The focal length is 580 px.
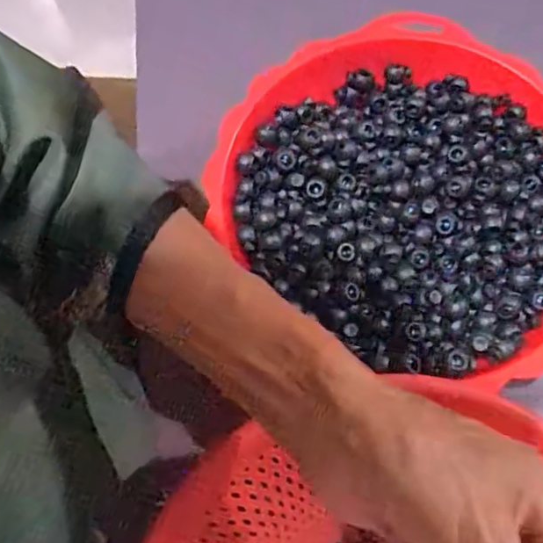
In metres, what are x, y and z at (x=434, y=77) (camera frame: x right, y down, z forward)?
(0.115, -0.136, 0.390)

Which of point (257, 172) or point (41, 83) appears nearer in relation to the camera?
point (41, 83)

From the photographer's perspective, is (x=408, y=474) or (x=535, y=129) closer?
(x=408, y=474)

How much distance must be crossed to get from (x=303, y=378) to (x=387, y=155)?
0.699 feet

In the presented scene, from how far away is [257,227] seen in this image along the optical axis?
362mm

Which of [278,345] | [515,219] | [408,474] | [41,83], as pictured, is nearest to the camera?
[408,474]

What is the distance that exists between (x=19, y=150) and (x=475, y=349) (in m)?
0.252

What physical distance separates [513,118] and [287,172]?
0.521ft

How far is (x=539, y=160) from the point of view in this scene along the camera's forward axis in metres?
0.363

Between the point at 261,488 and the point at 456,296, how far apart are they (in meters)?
0.160

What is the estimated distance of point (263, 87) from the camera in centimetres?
37.4

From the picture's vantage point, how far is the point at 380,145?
38.1 cm

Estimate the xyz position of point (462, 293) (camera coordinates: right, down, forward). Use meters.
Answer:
(0.119, 0.013, 0.348)

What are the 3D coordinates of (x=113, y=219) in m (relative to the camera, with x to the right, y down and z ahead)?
(-0.068, -0.024, 0.262)

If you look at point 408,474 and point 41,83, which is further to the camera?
point 41,83

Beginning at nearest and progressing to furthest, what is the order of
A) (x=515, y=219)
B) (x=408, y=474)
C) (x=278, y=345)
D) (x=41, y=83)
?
(x=408, y=474) < (x=278, y=345) < (x=41, y=83) < (x=515, y=219)

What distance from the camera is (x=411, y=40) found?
0.383 meters

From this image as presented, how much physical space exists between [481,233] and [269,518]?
0.710 ft

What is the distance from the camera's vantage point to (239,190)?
37.1 centimetres

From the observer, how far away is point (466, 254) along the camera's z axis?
361 mm

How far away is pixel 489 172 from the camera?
373 millimetres

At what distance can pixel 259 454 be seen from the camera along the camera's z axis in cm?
30.3

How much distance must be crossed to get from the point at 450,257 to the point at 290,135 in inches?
5.20
